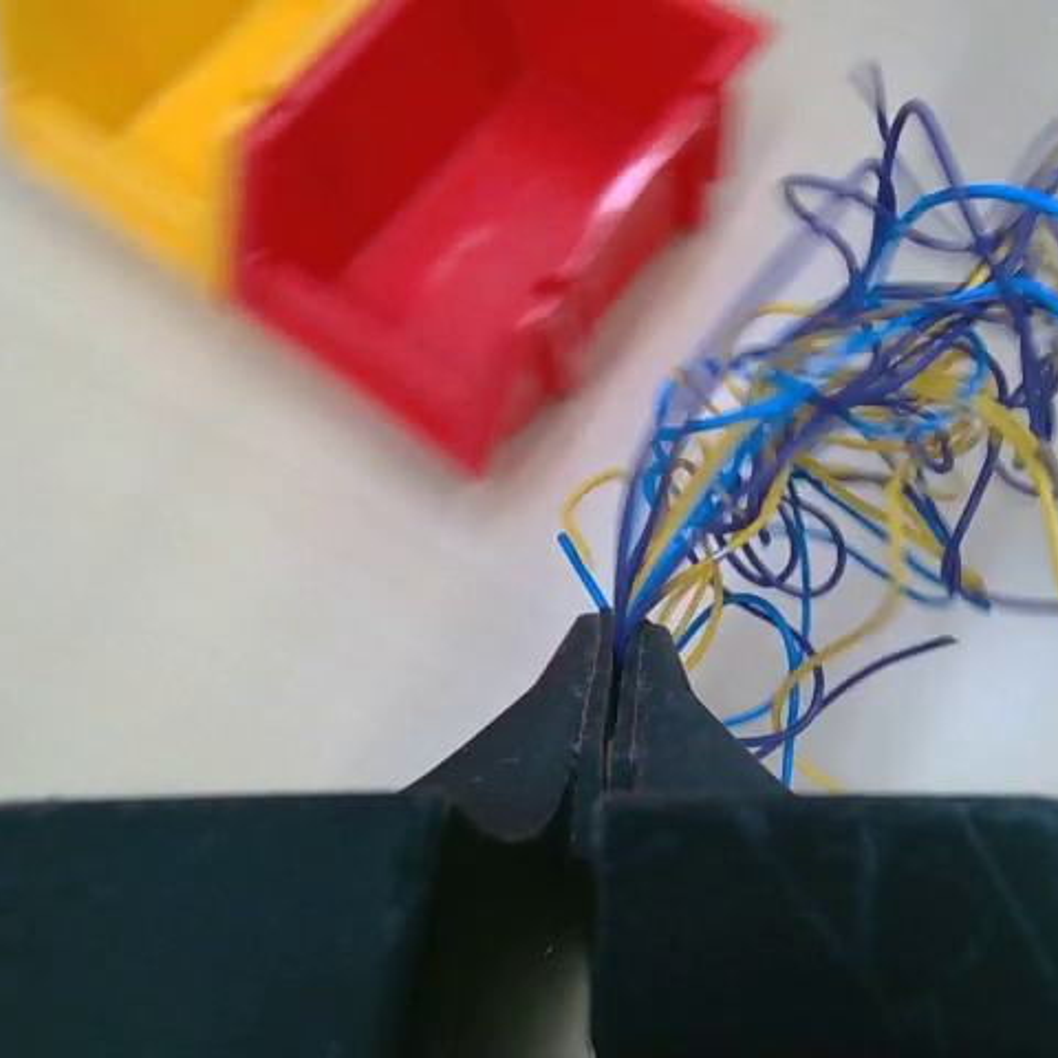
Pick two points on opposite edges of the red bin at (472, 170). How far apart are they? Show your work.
Physical size ~ 13.2 cm
Opposite edges: (337, 41), (641, 268)
Size in pixels = sqrt((641 - 337)**2 + (268 - 41)**2) = 379 px
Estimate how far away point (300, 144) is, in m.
0.30
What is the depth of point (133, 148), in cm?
36.5
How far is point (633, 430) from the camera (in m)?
0.34
